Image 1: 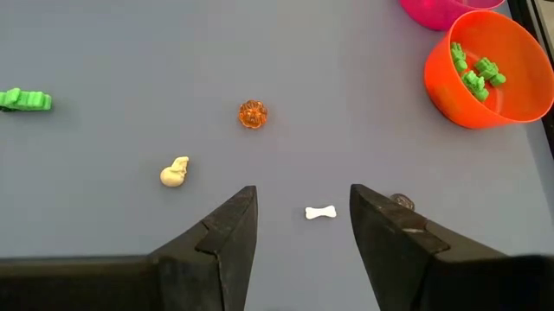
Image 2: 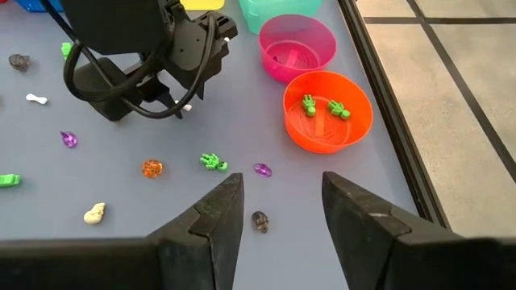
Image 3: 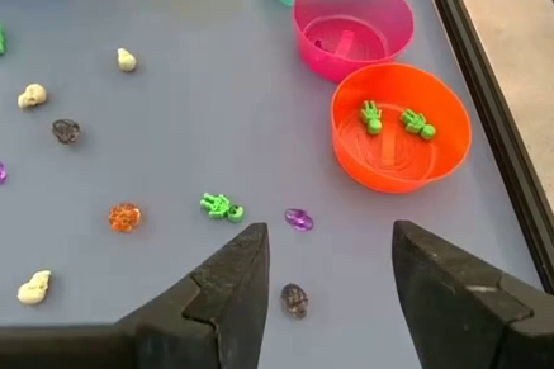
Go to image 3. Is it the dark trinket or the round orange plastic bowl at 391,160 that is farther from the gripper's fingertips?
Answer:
round orange plastic bowl
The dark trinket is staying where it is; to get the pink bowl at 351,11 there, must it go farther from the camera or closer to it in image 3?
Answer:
closer
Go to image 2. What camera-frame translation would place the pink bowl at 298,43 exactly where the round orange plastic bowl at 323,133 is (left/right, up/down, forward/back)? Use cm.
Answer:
right: 2.3, down: 15.4, back: 7.4
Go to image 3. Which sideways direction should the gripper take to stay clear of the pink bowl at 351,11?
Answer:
left
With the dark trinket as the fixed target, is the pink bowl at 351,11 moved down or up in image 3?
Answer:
down
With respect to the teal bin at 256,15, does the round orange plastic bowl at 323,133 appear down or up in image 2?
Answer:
down
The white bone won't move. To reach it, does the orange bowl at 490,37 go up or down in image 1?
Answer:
down
